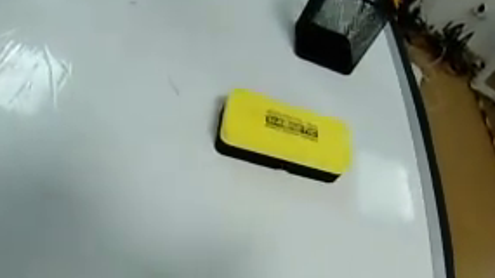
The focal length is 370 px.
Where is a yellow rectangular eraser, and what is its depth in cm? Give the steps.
Location: (263, 131)
Endpoints: (220, 118), (349, 154)
Size in the image = √((349 - 220)² + (154 - 118)²) = 134 px
Actual size ≈ 11.1 cm
Distance = focal length · actual size / size in the image = 370 · 11.1 / 134 = 30.6 cm
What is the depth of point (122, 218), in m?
0.232
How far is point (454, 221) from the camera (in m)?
1.471
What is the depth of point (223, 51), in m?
0.354
